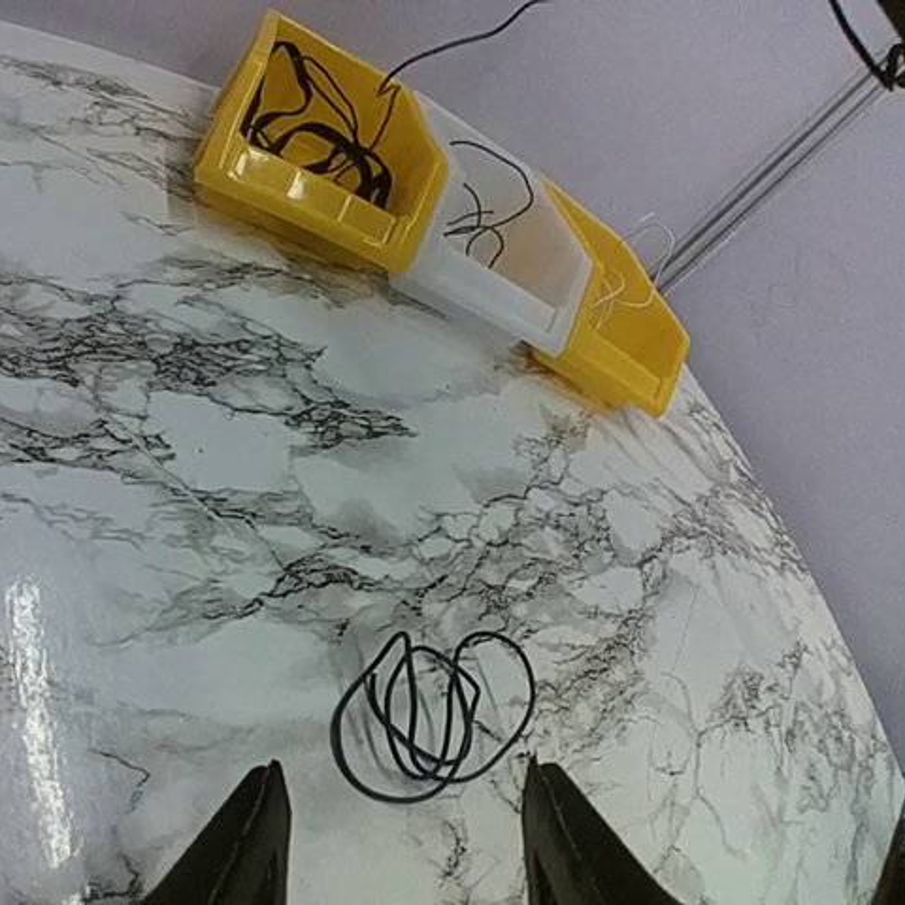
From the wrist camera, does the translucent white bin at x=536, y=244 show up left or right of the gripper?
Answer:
right
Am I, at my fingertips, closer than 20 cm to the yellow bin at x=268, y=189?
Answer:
no
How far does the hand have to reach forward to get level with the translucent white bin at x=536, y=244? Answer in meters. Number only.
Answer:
0.382
